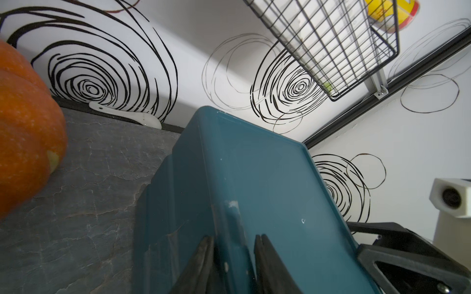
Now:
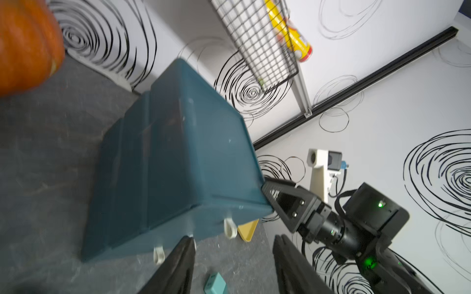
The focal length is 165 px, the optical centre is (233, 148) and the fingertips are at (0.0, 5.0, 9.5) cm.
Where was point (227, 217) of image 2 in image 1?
out of view
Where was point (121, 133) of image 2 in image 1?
[148, 218]
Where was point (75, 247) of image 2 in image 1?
out of view
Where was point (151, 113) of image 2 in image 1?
[177, 208]
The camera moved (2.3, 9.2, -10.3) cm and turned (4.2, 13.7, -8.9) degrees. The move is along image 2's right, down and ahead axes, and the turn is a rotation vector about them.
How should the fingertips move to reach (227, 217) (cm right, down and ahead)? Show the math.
In image 1: out of view, so can't triangulate
Depth ~ 20.7 cm
Right of the camera ~ -0.8 cm
Down from the camera ~ 8.1 cm
Offset = (right, down, depth) - fingertips = (-0.8, 8.1, 20.7) - (0.0, 5.0, 9.5) = (-0.8, 3.1, 11.2) cm
Between the fingers? no
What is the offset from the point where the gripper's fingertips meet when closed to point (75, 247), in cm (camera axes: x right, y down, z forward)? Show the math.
In image 1: out of view, so can't triangulate
Depth ~ 22.5 cm
Right of the camera ~ -21.7 cm
Down from the camera ~ 12.7 cm
Offset = (right, down, depth) - fingertips = (-21.7, 12.7, 22.5) - (0.0, 5.0, 9.5) = (-21.7, 7.7, 13.0) cm
Between the fingers? no
